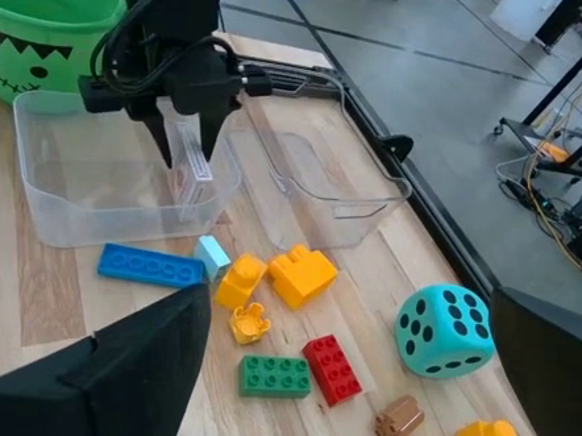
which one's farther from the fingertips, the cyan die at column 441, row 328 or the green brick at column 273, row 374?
the cyan die
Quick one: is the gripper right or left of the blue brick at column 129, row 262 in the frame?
right
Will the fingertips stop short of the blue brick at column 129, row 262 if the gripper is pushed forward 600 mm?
no
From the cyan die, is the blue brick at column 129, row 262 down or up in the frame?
up
